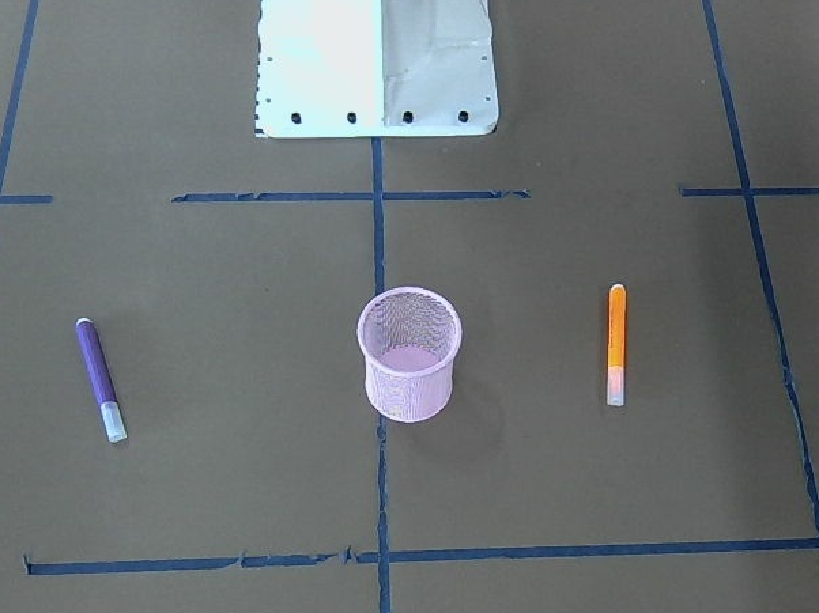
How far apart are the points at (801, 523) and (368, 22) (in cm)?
65.8
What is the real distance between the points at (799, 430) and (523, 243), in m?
0.334
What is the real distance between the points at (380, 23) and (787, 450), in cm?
58.6
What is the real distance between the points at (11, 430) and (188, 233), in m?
0.263
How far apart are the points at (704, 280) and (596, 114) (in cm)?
24.3
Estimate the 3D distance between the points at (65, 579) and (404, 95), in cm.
61.2
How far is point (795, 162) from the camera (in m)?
1.043
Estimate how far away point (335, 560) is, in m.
0.829
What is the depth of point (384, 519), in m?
0.847
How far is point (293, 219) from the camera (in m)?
0.977
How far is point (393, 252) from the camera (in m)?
0.966
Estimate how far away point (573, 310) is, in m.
0.950
